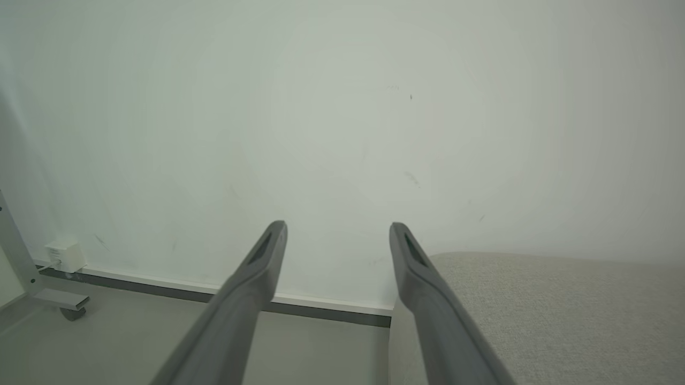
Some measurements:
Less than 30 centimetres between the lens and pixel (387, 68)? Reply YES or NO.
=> NO
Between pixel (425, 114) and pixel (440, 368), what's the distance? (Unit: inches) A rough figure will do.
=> Roughly 21 inches
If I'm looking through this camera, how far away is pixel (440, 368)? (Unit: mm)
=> Roughly 62 millimetres
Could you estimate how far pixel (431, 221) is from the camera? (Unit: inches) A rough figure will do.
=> Roughly 24 inches
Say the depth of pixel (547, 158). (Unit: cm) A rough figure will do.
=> Roughly 51 centimetres
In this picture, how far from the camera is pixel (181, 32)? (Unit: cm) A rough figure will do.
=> Roughly 53 centimetres
